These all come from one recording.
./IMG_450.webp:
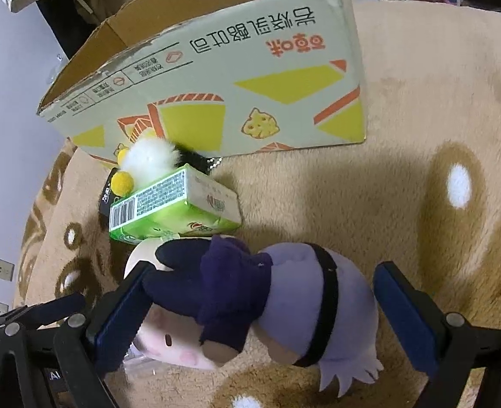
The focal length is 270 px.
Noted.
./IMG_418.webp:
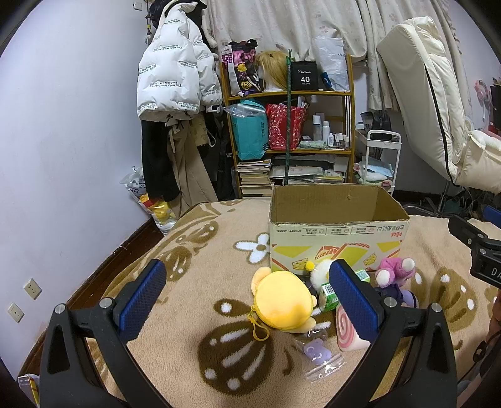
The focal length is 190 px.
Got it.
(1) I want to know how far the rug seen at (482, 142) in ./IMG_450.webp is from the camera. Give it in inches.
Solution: It's 4.9 in away.
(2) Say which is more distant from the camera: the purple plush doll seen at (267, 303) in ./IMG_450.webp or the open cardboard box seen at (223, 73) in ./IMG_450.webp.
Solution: The open cardboard box is farther.
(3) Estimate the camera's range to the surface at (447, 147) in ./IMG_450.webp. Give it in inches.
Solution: Depth: 5.3 in.
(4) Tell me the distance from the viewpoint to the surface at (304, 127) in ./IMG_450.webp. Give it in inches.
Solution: That's 6.1 in.
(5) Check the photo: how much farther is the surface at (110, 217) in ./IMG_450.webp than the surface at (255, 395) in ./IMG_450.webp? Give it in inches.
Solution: Roughly 1.1 in farther from the camera.
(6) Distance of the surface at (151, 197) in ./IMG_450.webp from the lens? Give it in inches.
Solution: I'd say 5.8 in.
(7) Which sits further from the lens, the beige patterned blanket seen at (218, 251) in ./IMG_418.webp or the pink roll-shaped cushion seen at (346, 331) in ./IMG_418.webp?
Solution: That would be the beige patterned blanket.
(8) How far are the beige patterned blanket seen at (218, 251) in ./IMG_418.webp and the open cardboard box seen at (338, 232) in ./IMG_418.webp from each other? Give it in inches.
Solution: My estimate is 9.7 in.
